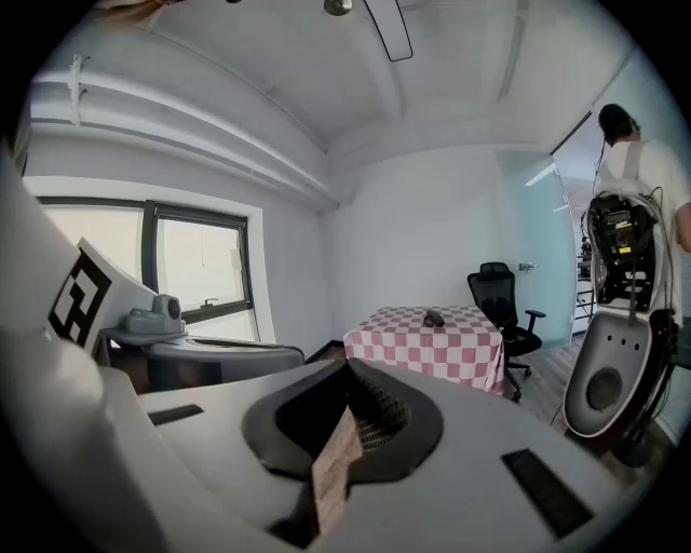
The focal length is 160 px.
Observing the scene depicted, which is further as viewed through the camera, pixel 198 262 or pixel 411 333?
pixel 198 262

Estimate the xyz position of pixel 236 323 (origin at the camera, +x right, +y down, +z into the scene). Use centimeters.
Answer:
(-108.9, 46.7, 141.8)

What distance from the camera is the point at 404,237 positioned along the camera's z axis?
6.024 feet

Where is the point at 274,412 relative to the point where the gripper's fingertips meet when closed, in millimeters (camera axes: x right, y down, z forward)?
(-17, -8, -64)

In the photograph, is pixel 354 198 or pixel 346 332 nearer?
pixel 354 198

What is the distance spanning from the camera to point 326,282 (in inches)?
91.86

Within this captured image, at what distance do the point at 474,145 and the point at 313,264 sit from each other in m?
2.55

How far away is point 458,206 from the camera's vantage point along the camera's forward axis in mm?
1541

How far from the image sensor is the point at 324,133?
2.10 meters

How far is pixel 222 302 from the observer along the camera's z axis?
130.4 centimetres

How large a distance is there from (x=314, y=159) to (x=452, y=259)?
229.5cm

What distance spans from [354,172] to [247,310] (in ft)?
7.18

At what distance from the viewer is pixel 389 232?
1.91 metres

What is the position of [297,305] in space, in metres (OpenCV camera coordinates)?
(-0.547, 0.319, 1.768)

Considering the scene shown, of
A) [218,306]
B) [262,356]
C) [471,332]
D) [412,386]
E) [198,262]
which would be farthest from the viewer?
[218,306]

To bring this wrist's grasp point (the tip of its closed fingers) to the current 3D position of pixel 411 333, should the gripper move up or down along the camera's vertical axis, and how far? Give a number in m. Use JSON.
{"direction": "down", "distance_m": 0.248}

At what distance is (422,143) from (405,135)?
0.890 ft

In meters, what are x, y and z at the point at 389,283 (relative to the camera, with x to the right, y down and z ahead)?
(0.523, 0.085, 1.957)

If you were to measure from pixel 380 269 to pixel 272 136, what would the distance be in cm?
200.5

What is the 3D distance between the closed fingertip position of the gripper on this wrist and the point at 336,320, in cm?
228.6

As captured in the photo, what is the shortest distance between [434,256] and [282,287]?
1685 millimetres

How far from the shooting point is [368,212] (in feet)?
6.54

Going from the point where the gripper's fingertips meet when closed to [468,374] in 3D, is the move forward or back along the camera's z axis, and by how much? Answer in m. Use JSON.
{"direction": "forward", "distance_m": 0.540}

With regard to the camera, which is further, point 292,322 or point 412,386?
point 292,322

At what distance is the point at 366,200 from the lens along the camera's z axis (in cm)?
199.5

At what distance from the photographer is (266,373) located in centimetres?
9.0

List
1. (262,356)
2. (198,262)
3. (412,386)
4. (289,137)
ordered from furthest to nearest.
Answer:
1. (289,137)
2. (198,262)
3. (262,356)
4. (412,386)
